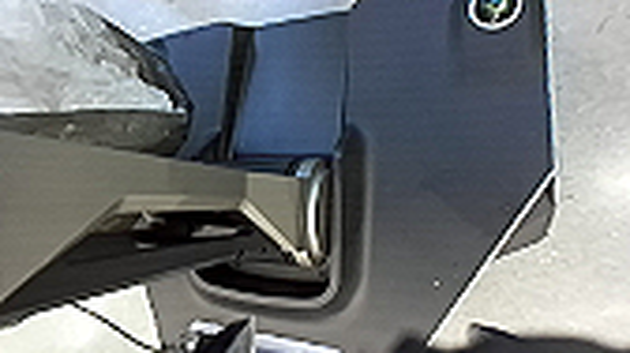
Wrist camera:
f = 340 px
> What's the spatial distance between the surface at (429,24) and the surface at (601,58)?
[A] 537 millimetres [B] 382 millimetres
B
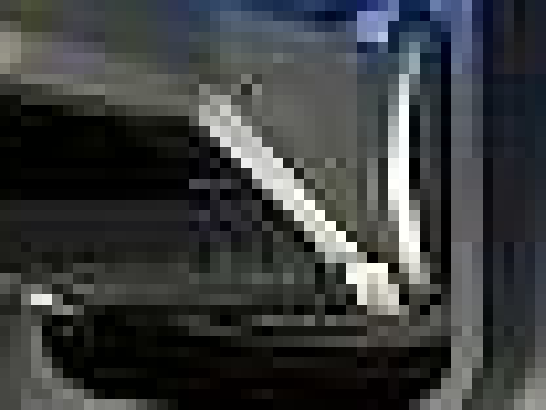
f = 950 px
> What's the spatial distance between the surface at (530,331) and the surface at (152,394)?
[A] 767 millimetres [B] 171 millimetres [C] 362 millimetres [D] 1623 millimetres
B
